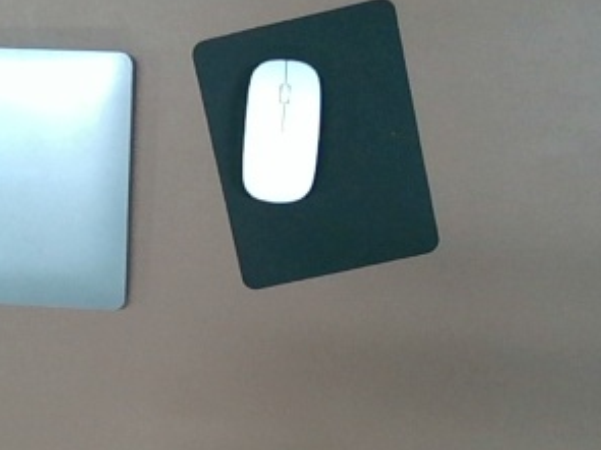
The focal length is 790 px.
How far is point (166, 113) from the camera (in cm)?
64.8
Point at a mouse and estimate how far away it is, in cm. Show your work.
Pixel: (284, 100)
Endpoints: (277, 203), (286, 61)
Apparent span = √((286 − 277)² + (203 − 61)²) = 142 px
True span ≈ 11.3 cm
Depth = focal length × true span / apparent span = 790 × 11.3 / 142 = 62.9 cm
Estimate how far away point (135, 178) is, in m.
0.66
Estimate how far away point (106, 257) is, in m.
0.66
